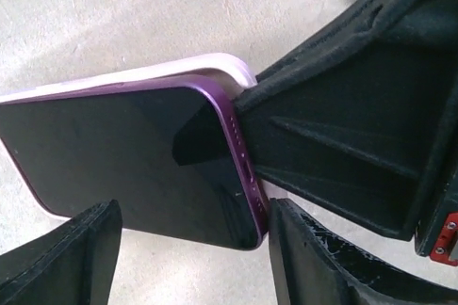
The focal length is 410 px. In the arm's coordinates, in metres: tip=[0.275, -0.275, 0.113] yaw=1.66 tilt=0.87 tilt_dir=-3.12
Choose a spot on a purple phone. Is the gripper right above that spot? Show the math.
Purple phone: pixel (134, 142)
Going straight down, the gripper lands at: (194, 206)
Error right in the image ≈ -0.023 m
Error up in the image ≈ 0.024 m
Image right, in the arm's axes = (cos(yaw), sin(yaw)) = (cos(1.66), sin(1.66)) = (-0.089, 0.996)
Image up, in the arm's axes = (-sin(yaw), cos(yaw)) = (-0.996, -0.089)
Move = error right * image right + error up * image up = -0.023 * (-0.089, 0.996) + 0.024 * (-0.996, -0.089) = (-0.022, -0.025) m
Goal = tip + move = (0.275, -0.275) + (-0.022, -0.025) = (0.253, -0.300) m
Length of the move = sqrt((-0.022)^2 + (-0.025)^2) = 0.033 m
Lined up (within 0.02 m)? 0.033 >= 0.02, so no
